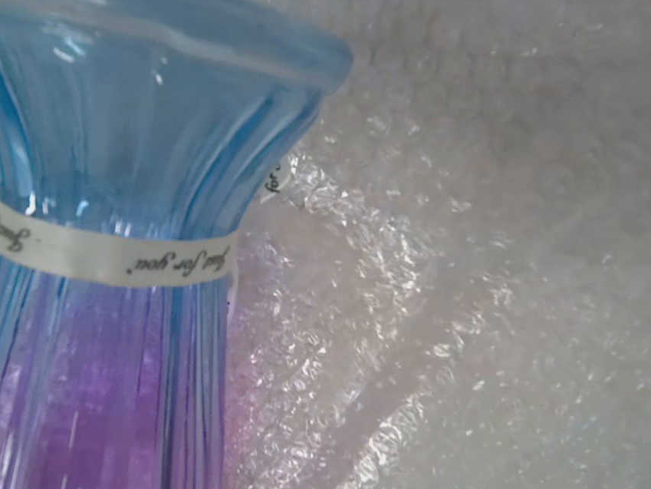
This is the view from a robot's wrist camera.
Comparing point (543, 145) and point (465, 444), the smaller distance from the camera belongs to point (543, 145).
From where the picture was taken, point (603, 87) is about 18.3 centimetres away.
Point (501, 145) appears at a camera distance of 18.4 centimetres.
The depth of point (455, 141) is 18.2 centimetres.
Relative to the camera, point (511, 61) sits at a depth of 17.7 centimetres.
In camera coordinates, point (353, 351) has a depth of 20.1 centimetres.
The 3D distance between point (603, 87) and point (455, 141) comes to 4.8 centimetres.
